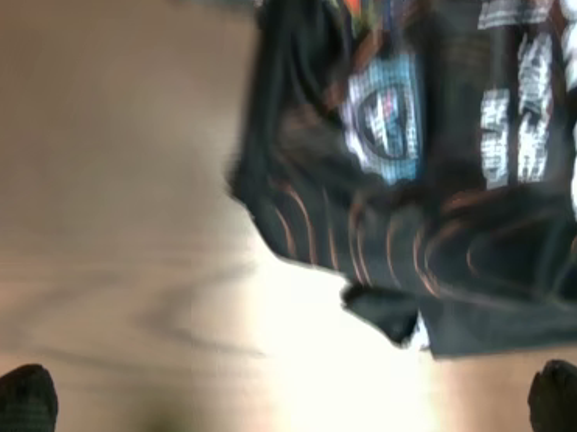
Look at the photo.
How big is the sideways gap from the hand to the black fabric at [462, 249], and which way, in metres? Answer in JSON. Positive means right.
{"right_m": 0.088}
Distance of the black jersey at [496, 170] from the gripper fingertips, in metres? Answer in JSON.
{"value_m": 0.194}
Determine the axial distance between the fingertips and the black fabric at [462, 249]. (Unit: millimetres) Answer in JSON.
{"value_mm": 158}
